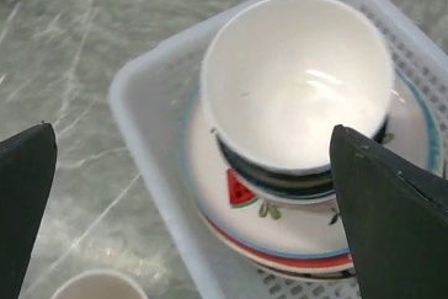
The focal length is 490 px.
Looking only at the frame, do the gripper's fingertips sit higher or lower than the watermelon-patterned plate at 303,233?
In the frame, the gripper's fingertips appear higher than the watermelon-patterned plate at 303,233.
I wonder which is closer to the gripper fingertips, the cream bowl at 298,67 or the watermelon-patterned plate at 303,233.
Between the cream bowl at 298,67 and the watermelon-patterned plate at 303,233, the end effector is closest to the cream bowl.
